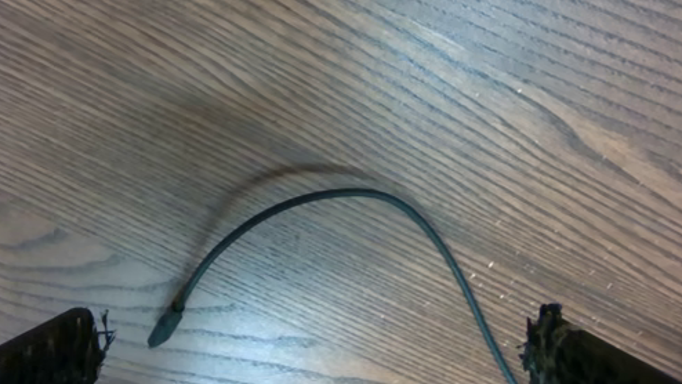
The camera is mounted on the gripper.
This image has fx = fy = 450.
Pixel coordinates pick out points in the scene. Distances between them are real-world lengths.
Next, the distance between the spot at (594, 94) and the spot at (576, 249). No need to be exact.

8 cm

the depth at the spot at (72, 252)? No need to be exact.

22 cm

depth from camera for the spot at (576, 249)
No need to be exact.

23 cm

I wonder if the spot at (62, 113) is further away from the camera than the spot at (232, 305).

No

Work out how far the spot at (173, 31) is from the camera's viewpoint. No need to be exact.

19 cm

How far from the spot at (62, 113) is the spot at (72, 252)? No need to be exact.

7 cm

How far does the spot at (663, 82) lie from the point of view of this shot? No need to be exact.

21 cm

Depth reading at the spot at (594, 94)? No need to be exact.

21 cm

